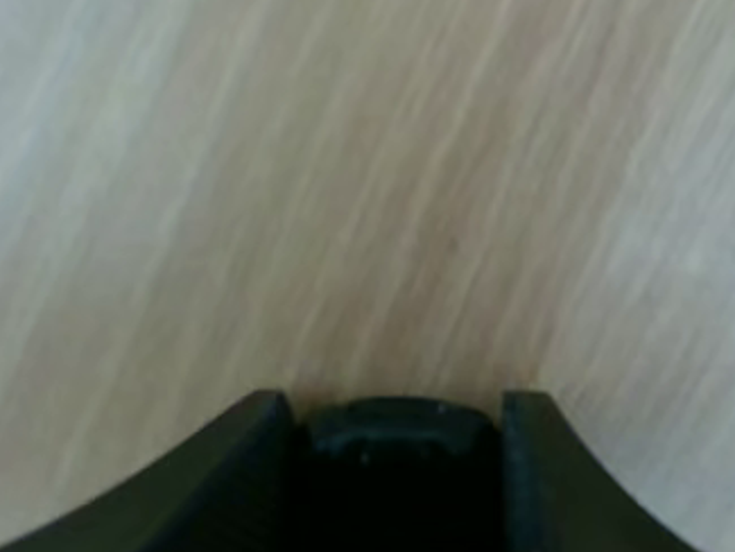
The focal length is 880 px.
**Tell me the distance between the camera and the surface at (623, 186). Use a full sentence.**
The camera sees the surface at (623, 186) at a depth of 0.119 metres.

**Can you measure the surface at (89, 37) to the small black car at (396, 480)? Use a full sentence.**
The actual distance between the surface at (89, 37) and the small black car at (396, 480) is close to 0.071 metres.

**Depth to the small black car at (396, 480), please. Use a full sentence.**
Measured from the camera, the small black car at (396, 480) is 0.108 metres away.

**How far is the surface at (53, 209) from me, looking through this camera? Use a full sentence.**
The depth of the surface at (53, 209) is 0.125 metres.

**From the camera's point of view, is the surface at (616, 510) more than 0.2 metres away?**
no

